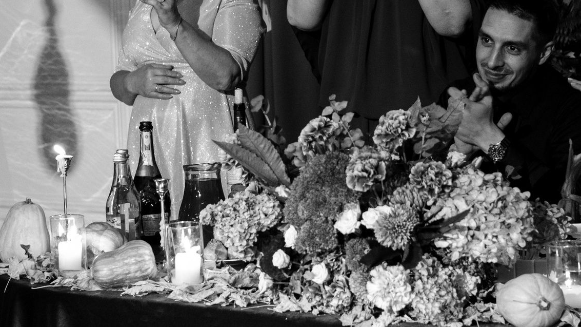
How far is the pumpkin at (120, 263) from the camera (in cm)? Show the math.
Endpoints: (91, 273), (154, 255)
Actual size ≈ 13.4 cm
Size in the image = √((154 − 91)² + (273 − 255)²) = 66 px
Focal length ≈ 1930 px
Depth = focal length × actual size / size in the image = 1930 × 13.4 / 66 = 391.8 cm
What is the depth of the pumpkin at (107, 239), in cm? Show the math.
Endpoints: (87, 259), (125, 238)
Actual size ≈ 9.5 cm
Size in the image = √((125 − 87)² + (259 − 238)²) = 43 px
Depth = focal length × actual size / size in the image = 1930 × 9.5 / 43 = 426.4 cm
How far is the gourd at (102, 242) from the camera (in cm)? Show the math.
Endpoints: (86, 259), (124, 237)
Actual size ≈ 9.6 cm
Size in the image = √((124 − 86)² + (259 − 237)²) = 44 px
Depth = focal length × actual size / size in the image = 1930 × 9.6 / 44 = 421.1 cm
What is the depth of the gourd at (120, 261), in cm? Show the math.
Endpoints: (92, 274), (154, 255)
Actual size ≈ 13.4 cm
Size in the image = √((154 − 92)² + (274 − 255)²) = 65 px
Depth = focal length × actual size / size in the image = 1930 × 13.4 / 65 = 397.9 cm
